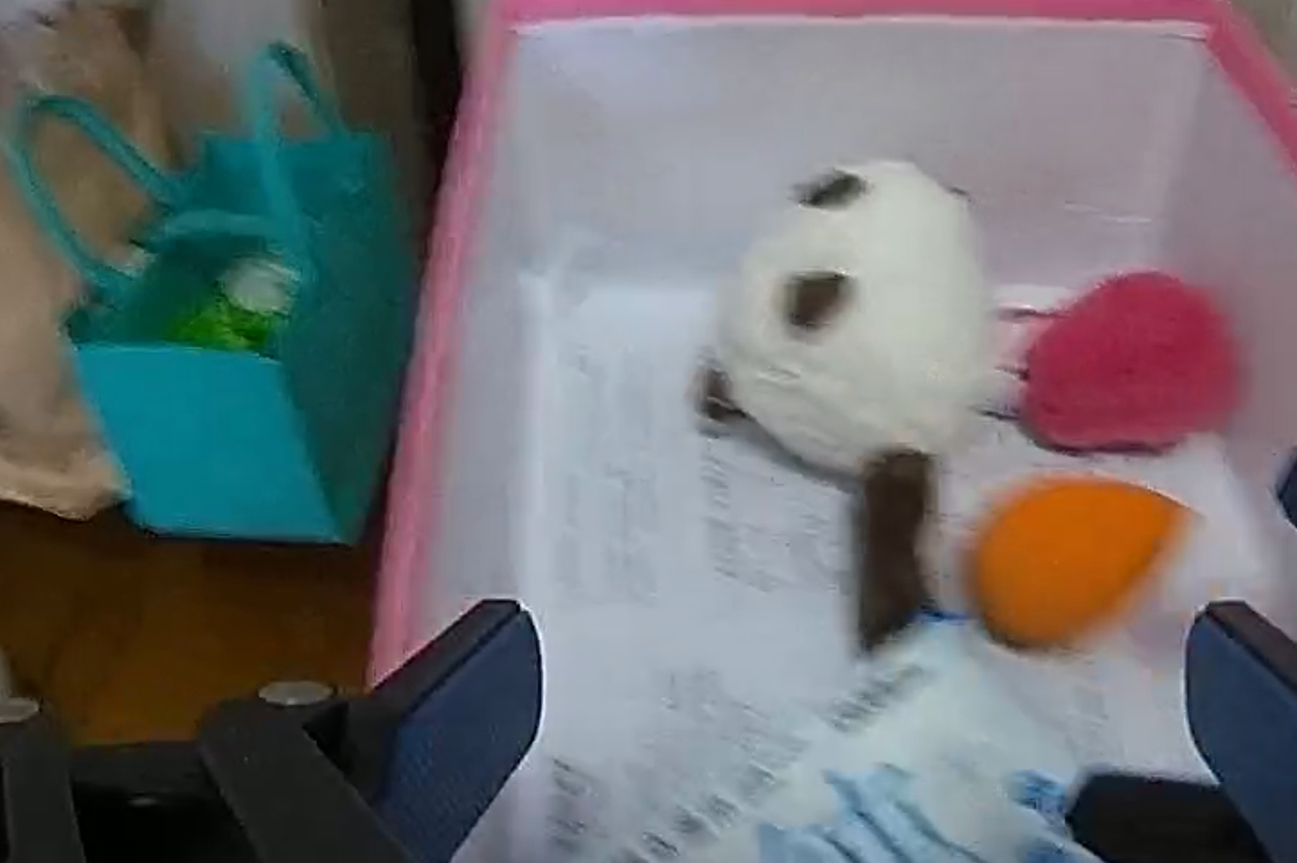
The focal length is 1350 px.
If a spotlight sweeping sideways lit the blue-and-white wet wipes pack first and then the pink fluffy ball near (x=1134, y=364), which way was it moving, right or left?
right

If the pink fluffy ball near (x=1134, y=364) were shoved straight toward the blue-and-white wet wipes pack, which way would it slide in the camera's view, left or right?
left

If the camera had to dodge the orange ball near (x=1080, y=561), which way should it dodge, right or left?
left

